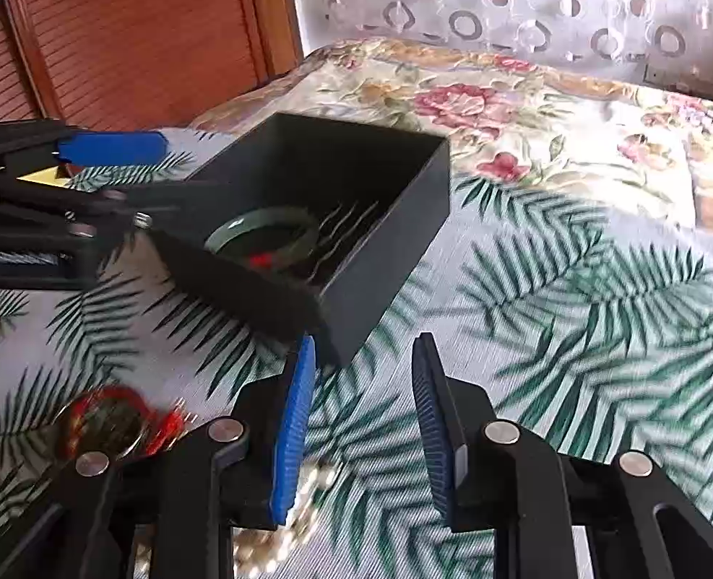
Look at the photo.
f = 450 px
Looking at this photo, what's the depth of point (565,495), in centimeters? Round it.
The camera is 6 cm from point (565,495).
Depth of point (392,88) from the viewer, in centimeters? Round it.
Somewhere near 110 cm.
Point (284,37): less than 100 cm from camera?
no
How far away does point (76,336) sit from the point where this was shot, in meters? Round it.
Estimated at 0.25 m.
